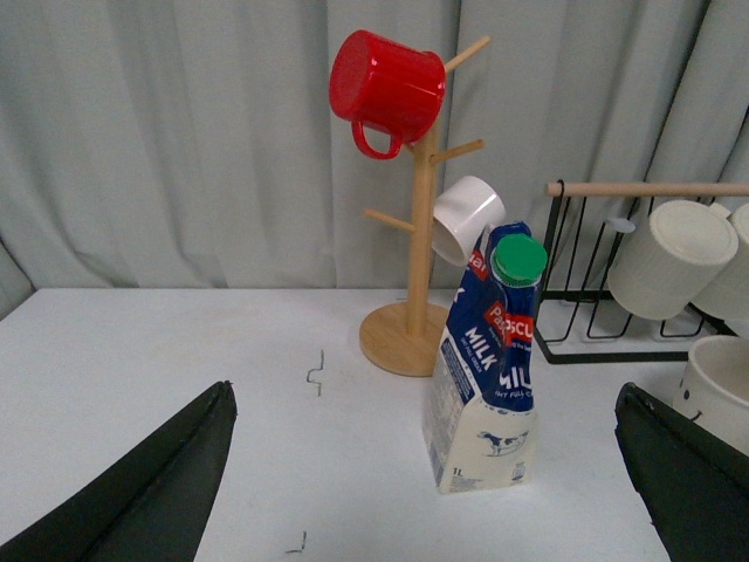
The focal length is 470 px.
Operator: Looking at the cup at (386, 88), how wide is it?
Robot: 9.0 cm
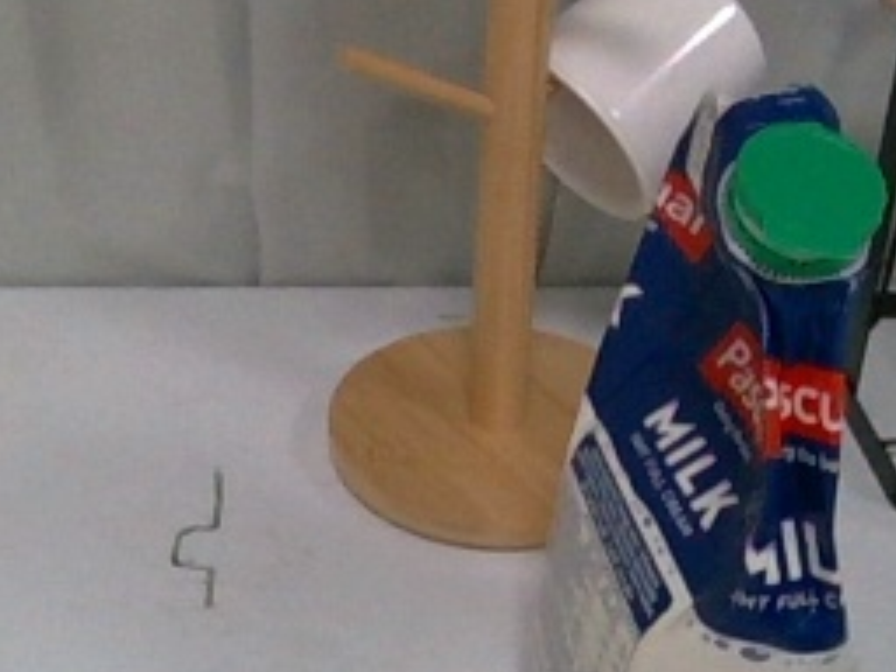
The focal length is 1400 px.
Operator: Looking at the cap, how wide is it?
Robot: 3.1 cm
